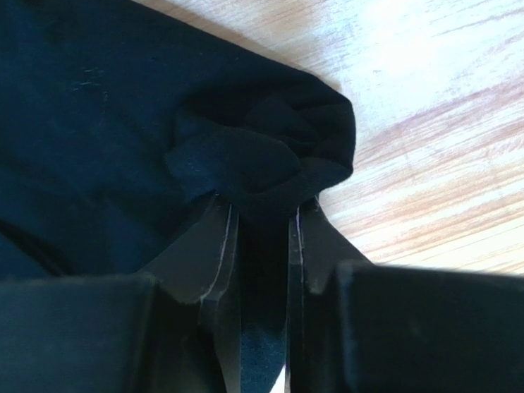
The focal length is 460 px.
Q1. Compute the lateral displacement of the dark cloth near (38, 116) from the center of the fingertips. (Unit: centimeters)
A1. left by 8.1 cm

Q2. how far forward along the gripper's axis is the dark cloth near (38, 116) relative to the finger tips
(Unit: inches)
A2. around 1.2 in

